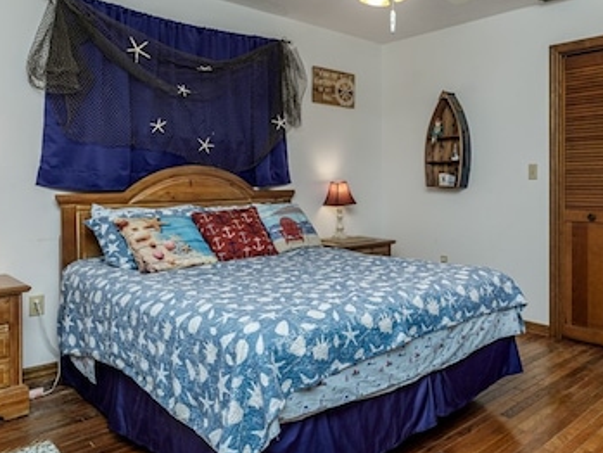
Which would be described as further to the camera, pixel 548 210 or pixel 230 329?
pixel 548 210

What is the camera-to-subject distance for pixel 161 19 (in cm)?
378

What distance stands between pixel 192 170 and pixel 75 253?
914 millimetres

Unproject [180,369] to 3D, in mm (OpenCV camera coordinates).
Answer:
(-440, 537, 2156)

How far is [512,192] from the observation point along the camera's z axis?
4064 mm

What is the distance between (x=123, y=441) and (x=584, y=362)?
2769 millimetres

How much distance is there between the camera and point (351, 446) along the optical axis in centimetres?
215

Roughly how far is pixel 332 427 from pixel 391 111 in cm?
369

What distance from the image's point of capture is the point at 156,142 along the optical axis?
151 inches

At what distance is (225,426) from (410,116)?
375 cm

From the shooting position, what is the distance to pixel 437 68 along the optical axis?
4598 mm

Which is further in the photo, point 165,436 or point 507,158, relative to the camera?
point 507,158

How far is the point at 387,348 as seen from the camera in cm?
215

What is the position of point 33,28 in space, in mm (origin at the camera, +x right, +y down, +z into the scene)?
(-1577, -1207, 3408)

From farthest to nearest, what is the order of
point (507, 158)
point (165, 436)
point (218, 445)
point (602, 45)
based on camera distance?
1. point (507, 158)
2. point (602, 45)
3. point (165, 436)
4. point (218, 445)

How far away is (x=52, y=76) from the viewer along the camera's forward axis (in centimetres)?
340

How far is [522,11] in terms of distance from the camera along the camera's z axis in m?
3.83

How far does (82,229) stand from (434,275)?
7.34 feet

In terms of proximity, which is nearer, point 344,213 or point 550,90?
point 550,90

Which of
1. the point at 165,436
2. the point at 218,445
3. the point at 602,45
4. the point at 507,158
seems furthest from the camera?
the point at 507,158

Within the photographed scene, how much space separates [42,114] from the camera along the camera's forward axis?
11.4 feet

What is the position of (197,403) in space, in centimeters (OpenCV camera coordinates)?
(-36, 64, 206)

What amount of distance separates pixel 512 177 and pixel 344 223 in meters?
1.67
